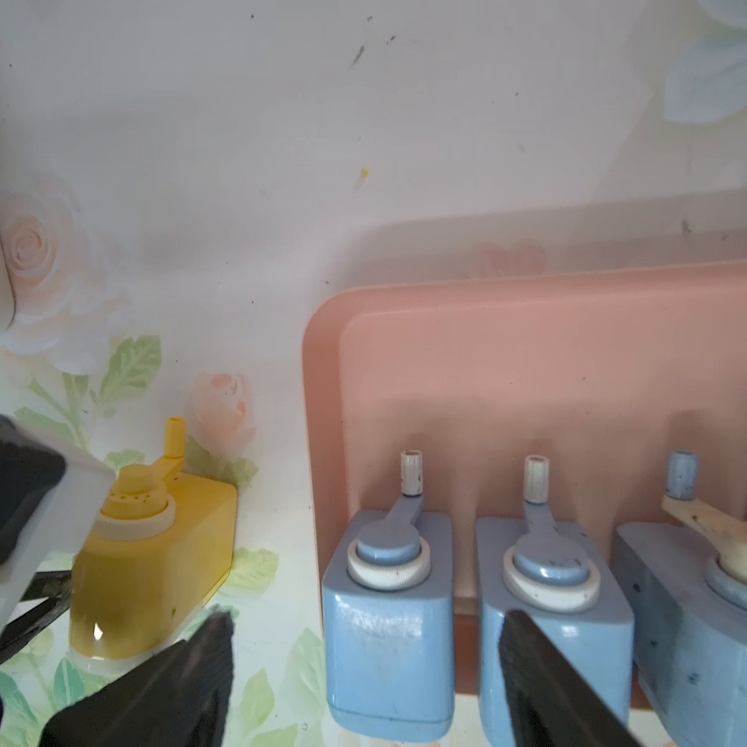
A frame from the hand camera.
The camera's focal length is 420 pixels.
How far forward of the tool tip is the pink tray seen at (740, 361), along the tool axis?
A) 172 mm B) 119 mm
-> B
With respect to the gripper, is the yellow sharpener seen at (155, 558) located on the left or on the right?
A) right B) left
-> B
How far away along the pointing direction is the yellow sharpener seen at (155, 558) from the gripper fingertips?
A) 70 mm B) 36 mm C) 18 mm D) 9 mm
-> A
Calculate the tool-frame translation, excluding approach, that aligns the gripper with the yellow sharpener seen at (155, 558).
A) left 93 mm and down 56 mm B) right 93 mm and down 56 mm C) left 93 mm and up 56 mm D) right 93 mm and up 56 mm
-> A
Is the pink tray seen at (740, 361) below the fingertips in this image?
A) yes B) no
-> B
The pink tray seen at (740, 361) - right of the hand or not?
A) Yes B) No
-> A
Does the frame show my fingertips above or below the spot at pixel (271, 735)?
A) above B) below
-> A
